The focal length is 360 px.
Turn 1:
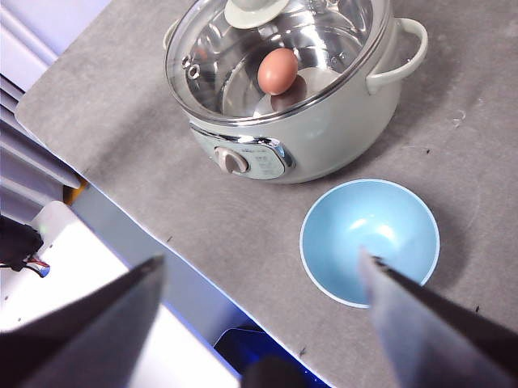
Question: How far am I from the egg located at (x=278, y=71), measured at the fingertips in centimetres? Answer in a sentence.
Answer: The egg located at (x=278, y=71) lies roughly 32.5 centimeters from the fingertips.

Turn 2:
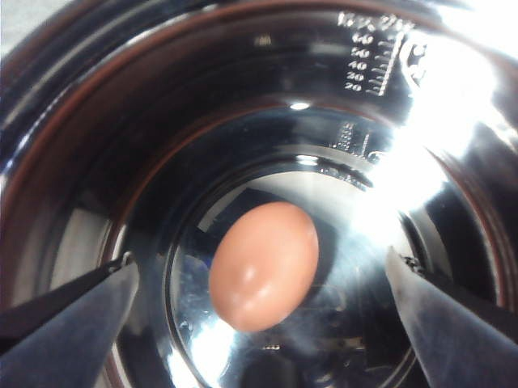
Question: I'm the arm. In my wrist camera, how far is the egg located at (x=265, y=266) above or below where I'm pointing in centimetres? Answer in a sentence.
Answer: In the gripper's frame, the egg located at (x=265, y=266) sits relative to its pointing line, up or down, at 0.5 centimeters down.

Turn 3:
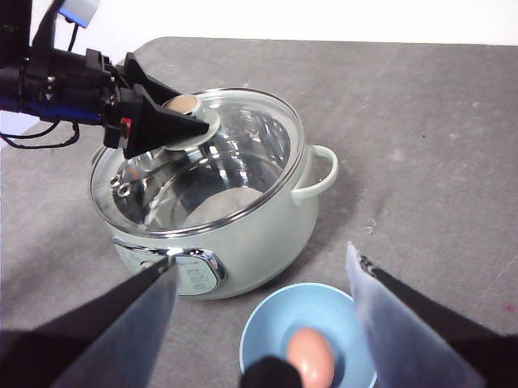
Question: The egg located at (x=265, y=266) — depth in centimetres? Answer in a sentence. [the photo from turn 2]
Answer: The distance between the lens and the egg located at (x=265, y=266) is 14.1 centimeters.

